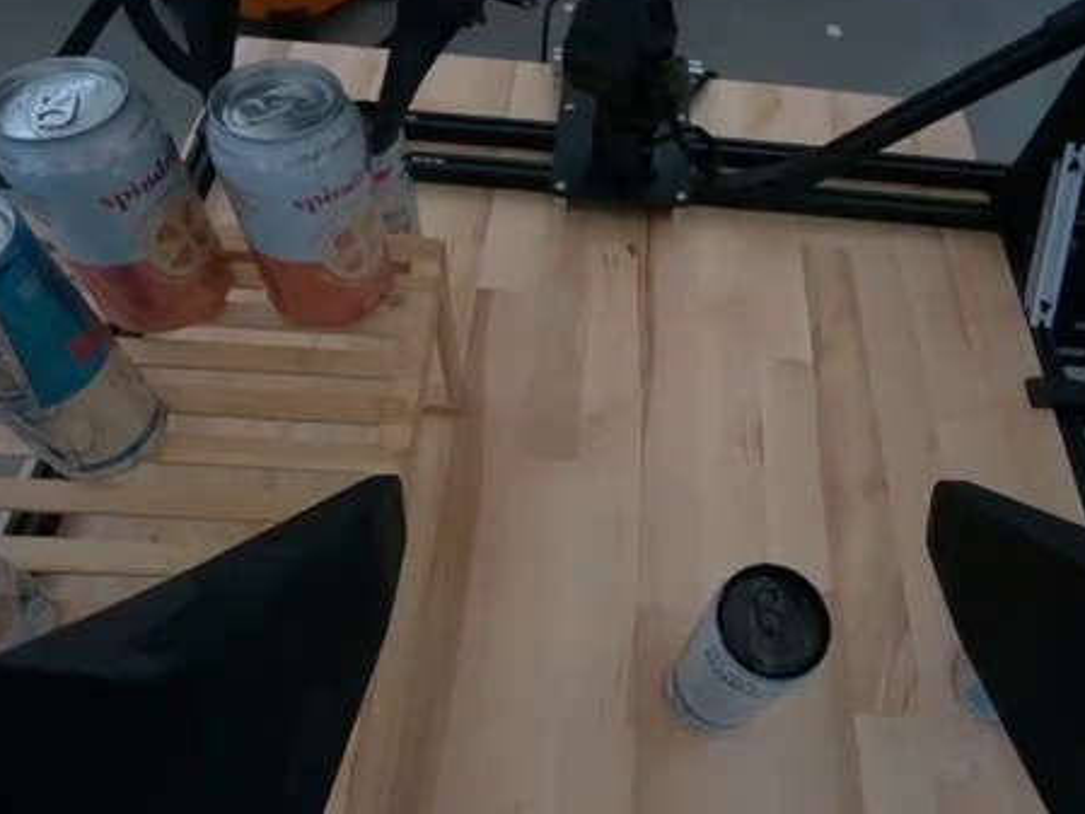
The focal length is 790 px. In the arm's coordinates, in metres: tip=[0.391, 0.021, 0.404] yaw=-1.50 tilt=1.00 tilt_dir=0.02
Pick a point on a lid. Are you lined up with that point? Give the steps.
Lid: at (56, 97)
Going straight down, the gripper lands: below the picture
Gap right in the picture ≈ -0.230 m
Gap up in the picture ≈ 0.232 m
Picture right, in the arm's axes = (cos(yaw), sin(yaw)) = (cos(-1.50), sin(-1.50)) = (0.071, -0.997)
Picture up, in the arm's axes = (-sin(yaw), cos(yaw)) = (0.997, 0.071)
Move = gap right × picture right + gap up × picture up = -0.230 × (0.071, -0.997) + 0.232 × (0.997, 0.071) = (0.215, 0.246) m
Target = tip + move = (0.391, 0.021) + (0.215, 0.246) = (0.606, 0.267) m
Length of the move = √(0.215² + 0.246²) = 0.327 m
Lined up (within 0.02 m)? 0.327 ≥ 0.02, so no
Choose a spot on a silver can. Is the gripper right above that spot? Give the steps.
Silver can: at (752, 653)
Going straight down, the gripper lands: below the picture
Gap right in the picture ≈ 0.067 m
Gap up in the picture ≈ 0.066 m
Picture right, in the arm's axes = (cos(yaw), sin(yaw)) = (cos(-1.50), sin(-1.50)) = (0.071, -0.997)
Picture up, in the arm's axes = (-sin(yaw), cos(yaw)) = (0.997, 0.071)
Move = gap right × picture right + gap up × picture up = 0.067 × (0.071, -0.997) + 0.066 × (0.997, 0.071) = (0.071, -0.062) m
Target = tip + move = (0.391, 0.021) + (0.071, -0.062) = (0.462, -0.041) m
Length of the move = √(0.071² + (-0.062)²) = 0.094 m
Lined up (within 0.02 m)? 0.094 ≥ 0.02, so no
